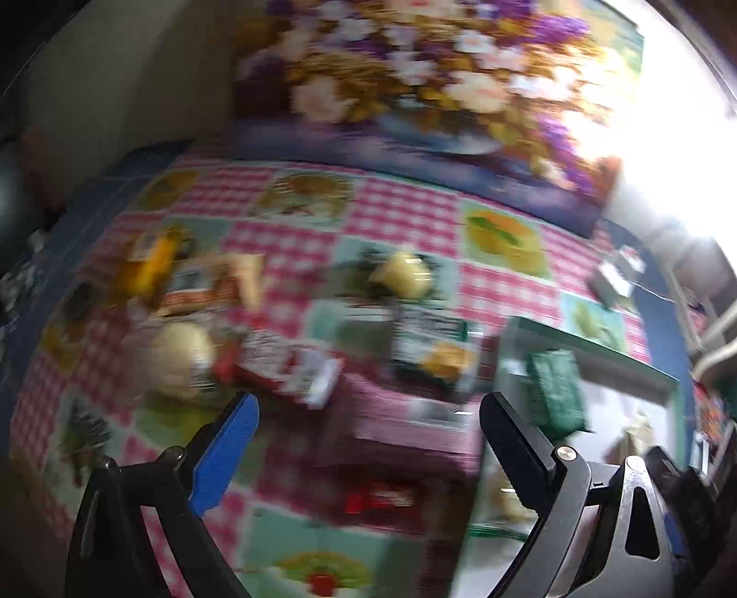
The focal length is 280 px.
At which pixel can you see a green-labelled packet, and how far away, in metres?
(428, 345), 0.189 metres

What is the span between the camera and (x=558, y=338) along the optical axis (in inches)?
7.95

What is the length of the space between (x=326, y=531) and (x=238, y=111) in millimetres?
501

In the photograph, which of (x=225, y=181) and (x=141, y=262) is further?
(x=225, y=181)

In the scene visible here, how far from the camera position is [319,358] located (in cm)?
18.0

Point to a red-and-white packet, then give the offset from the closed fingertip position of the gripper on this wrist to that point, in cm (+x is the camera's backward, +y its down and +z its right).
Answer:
[286, 368], offset (-4.4, -0.1, -5.2)

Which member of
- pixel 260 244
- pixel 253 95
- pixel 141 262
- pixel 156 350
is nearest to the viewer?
pixel 156 350

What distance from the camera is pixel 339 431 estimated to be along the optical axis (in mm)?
150

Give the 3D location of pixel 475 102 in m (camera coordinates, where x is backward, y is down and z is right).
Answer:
(-0.253, -0.261, 0.133)

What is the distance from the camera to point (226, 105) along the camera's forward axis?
1.233 ft

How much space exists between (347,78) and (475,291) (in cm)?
30.4

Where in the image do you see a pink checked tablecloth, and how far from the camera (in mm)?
(404, 216), 299 mm

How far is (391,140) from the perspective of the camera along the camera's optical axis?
0.313 metres

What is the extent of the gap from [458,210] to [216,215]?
291 millimetres

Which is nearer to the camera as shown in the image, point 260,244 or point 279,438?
point 279,438

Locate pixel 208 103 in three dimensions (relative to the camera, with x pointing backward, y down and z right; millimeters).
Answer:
(-371, -419, -312)

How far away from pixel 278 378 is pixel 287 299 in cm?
8.3

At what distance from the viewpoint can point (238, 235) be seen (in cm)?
26.9

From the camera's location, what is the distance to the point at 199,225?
27.6 cm

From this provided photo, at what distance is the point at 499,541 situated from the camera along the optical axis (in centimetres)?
13.5
